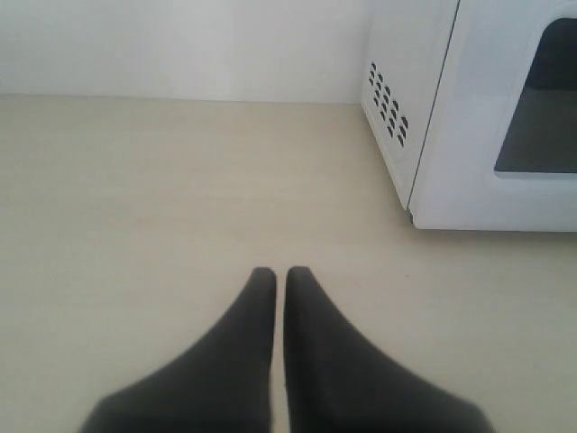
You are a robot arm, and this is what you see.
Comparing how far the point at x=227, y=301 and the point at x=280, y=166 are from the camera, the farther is the point at x=280, y=166.
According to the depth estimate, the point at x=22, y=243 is 39 cm from the camera.
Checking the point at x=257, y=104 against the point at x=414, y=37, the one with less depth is the point at x=414, y=37.
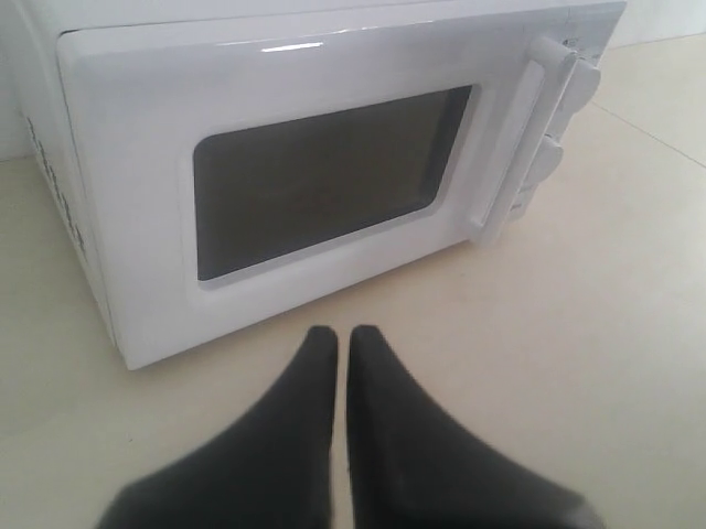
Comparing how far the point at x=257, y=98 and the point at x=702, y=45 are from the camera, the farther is the point at x=702, y=45.
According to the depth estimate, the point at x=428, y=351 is 47 cm from the camera.
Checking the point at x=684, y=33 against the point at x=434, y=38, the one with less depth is the point at x=434, y=38.
